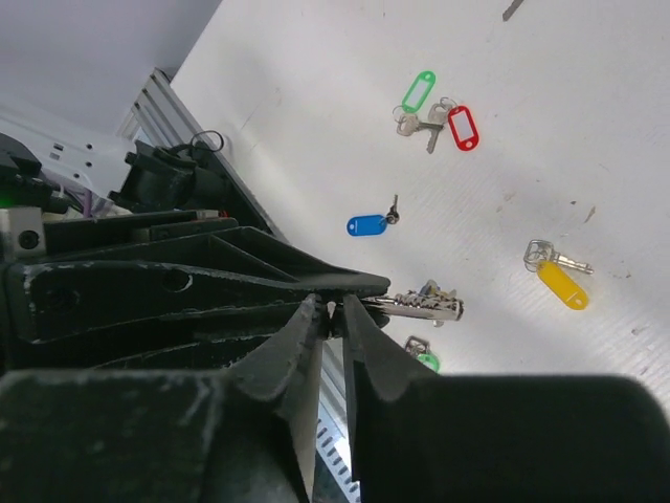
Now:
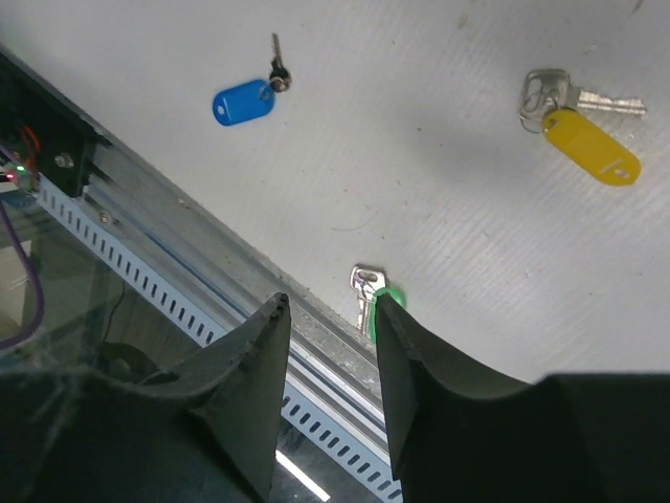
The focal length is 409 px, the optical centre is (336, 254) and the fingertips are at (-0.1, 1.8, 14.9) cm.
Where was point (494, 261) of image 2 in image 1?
[498, 350]
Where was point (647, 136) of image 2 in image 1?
[594, 286]
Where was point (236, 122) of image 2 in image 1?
[359, 234]
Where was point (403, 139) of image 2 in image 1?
[457, 264]
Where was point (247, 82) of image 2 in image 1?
[372, 215]
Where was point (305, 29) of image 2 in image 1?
[413, 196]
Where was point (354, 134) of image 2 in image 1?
[428, 255]
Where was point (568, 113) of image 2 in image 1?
[550, 263]
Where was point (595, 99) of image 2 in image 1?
[566, 260]
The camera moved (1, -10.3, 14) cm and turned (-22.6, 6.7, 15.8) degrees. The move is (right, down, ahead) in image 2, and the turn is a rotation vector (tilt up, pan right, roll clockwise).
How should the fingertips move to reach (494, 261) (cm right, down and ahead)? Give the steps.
In image 1: (498, 350)
Lens distortion: small
Corrected for the turn = (498, 350) rotated by (22.6, -6.7, -15.8) degrees = (443, 148)
Shift in y = 148 - 261 = -113 px
Pixels from centre = 148 - 254 = -106 px
Depth = (focal length · move down - pixels from centre · move ahead) / shift = (409 · (-10.3) - (-106) · 14) / (-113) = (-4212.7 - (-1484)) / (-113) = -2728.7 / (-113) = 24.1 cm
Right of the camera = (x - centre x) · depth / focal length = (494 - 336) · 24.1 / 409 = 9.3 cm
Down from the camera = (y - centre y) · depth / focal length = (261 - 254) · 24.1 / 409 = 0.4 cm
From the fingertips = (right, down, depth) - fingertips = (9.3, 0.4, 24.1) - (-0.1, 1.8, 14.9) = (9.4, -1.4, 9.2) cm
Between the fingers? no
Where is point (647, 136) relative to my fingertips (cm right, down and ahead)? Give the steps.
In image 1: (594, 286)
Lens distortion: small
Corrected for the turn = (594, 286) rotated by (22.6, -6.7, -15.8) degrees = (526, 57)
Shift in x = 526 - 647 = -121 px
Pixels from centre = 526 - 336 = 190 px
Depth = (focal length · move right - pixels from centre · move ahead) / shift = (409 · 1 - 190 · 14) / (-121) = (409 - 2660) / (-121) = -2251 / (-121) = 18.6 cm
Right of the camera ≈ 14.3 cm
Down from the camera ≈ -5.4 cm
From the fingertips = (right, down, depth) - fingertips = (14.3, -5.4, 18.6) - (-0.1, 1.8, 14.9) = (14.4, -7.2, 3.7) cm
Between the fingers? no
